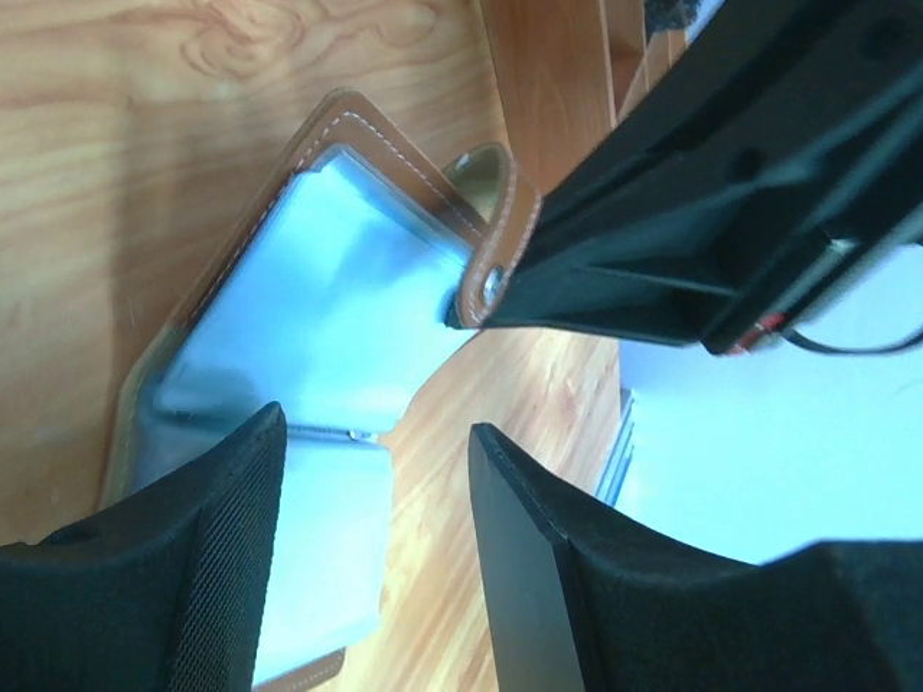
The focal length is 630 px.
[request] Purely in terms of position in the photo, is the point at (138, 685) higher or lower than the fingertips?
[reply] Lower.
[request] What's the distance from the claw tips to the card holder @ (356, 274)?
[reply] About 3.7cm.
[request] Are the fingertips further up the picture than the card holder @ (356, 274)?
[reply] No.
